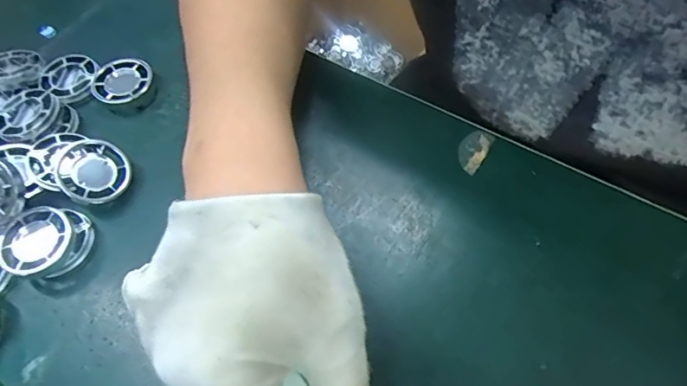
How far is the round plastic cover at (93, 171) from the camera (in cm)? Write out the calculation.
Endpoints: (54, 171), (132, 171)
Actual size ~ 4.5 cm
Size in pixels = 132 - 54 = 78 px
Focal length ~ 500 px
Depth = focal length * actual size / size in pixels = 500 * 4.5 / 78 = 28.8 cm
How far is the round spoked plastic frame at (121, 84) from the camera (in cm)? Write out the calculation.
Endpoints: (91, 81), (153, 81)
Actual size ~ 4.1 cm
Size in pixels = 153 - 91 = 62 px
Depth = focal length * actual size / size in pixels = 500 * 4.1 / 62 = 33.1 cm
